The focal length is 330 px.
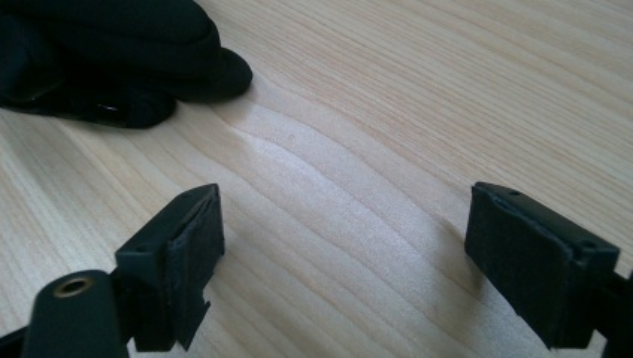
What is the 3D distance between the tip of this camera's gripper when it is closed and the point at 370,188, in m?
0.011

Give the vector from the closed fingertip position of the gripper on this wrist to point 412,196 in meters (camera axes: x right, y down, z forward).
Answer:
(0.025, 0.000, 0.000)

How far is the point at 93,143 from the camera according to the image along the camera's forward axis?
0.401 feet

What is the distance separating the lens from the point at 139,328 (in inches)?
2.48

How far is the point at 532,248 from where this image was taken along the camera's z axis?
0.065 m

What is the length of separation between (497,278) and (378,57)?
10.6 centimetres

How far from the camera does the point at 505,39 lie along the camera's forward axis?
0.498 ft

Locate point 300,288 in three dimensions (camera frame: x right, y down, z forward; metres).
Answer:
(-0.005, 0.033, 0.097)

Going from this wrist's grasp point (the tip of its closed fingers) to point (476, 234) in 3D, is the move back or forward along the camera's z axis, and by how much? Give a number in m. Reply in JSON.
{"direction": "back", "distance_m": 0.029}

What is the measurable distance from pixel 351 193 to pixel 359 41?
0.261ft

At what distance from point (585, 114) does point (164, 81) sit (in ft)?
0.545

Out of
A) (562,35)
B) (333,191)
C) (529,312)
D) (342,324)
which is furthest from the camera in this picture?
(562,35)

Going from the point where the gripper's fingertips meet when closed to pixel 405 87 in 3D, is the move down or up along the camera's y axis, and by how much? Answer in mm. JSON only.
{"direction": "up", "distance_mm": 45}

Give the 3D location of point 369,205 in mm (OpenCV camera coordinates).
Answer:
(18, 9, 111)

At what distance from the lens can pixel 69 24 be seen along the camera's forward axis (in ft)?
0.332

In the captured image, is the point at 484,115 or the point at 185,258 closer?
the point at 185,258

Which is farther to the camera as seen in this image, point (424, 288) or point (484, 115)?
point (484, 115)

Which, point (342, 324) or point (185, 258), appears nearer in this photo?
point (185, 258)

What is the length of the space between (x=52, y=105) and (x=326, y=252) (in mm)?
112

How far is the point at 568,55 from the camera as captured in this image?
0.147m

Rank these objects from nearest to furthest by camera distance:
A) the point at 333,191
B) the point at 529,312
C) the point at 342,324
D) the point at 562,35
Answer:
the point at 529,312 → the point at 342,324 → the point at 333,191 → the point at 562,35

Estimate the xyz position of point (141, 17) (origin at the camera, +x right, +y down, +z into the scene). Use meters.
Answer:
(-0.056, -0.052, 0.103)

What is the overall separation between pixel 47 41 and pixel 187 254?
0.088 metres

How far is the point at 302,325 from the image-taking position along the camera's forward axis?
9.2cm

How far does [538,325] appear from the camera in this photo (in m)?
0.064

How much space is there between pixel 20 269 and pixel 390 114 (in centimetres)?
13.6

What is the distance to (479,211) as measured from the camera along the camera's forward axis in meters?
0.082
